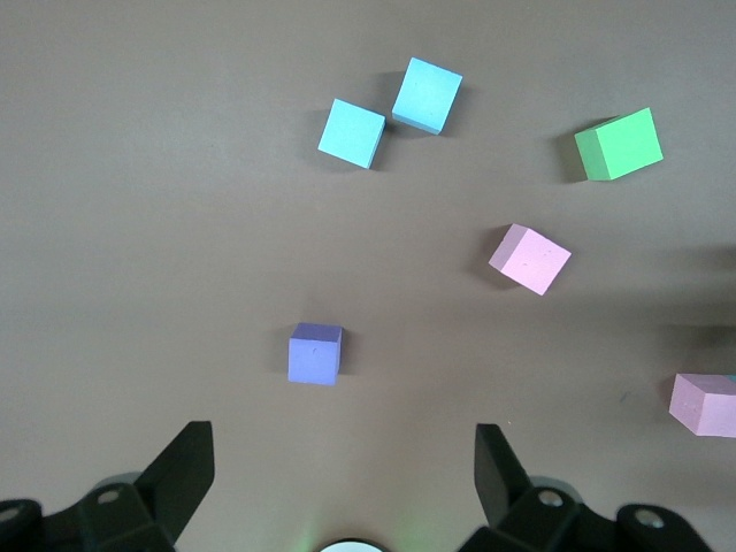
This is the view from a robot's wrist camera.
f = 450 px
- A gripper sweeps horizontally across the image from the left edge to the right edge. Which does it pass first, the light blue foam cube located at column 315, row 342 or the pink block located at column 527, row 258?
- The light blue foam cube.
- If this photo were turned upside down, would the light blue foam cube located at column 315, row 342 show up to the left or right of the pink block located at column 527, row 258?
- Right.
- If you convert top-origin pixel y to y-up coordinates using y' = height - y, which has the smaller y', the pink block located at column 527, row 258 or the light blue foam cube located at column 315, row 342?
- The light blue foam cube.
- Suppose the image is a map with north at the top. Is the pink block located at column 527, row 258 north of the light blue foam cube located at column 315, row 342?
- Yes.
